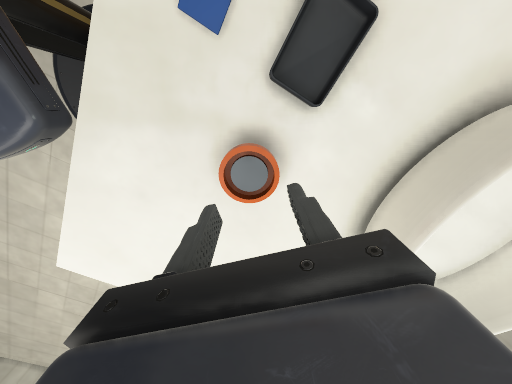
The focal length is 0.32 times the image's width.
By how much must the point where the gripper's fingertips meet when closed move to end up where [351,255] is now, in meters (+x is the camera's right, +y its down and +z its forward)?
(0.032, 0.009, -0.099)

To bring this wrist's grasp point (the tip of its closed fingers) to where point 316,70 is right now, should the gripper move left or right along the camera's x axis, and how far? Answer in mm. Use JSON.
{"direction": "right", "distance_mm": 93}

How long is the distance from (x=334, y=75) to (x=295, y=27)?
0.08m

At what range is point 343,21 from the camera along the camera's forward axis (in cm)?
24.8

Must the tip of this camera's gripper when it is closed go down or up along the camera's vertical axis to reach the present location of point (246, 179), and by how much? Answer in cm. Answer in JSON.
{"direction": "up", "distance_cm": 3.1}

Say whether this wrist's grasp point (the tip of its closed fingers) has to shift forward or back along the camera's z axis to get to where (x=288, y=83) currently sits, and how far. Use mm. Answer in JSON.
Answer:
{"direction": "forward", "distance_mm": 123}

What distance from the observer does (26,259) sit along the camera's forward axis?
154.0 cm

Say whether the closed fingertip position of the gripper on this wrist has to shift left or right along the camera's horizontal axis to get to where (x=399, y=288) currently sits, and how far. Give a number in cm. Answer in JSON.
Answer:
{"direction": "right", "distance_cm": 3.8}

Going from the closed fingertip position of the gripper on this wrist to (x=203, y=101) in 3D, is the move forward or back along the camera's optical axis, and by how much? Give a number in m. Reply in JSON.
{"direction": "forward", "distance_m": 0.136}

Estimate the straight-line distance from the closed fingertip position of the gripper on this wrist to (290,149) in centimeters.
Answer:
19.9

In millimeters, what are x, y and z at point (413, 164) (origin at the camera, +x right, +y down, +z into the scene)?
(291, -51, 336)

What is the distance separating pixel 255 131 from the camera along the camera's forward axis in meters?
0.31

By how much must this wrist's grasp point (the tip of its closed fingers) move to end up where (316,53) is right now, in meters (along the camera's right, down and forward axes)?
(0.090, -0.211, 0.107)

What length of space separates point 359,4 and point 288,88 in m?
0.13

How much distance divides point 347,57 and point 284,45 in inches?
3.61

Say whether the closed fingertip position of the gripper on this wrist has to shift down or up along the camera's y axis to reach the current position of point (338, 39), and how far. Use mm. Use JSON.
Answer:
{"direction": "up", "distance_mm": 226}

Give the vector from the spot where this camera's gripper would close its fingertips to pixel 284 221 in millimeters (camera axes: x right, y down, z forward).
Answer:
(63, 52, 231)

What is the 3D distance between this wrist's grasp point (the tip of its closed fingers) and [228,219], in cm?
24.1

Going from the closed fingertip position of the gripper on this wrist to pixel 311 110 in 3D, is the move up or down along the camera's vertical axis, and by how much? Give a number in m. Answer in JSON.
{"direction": "up", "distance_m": 0.144}

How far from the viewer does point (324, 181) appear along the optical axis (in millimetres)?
349
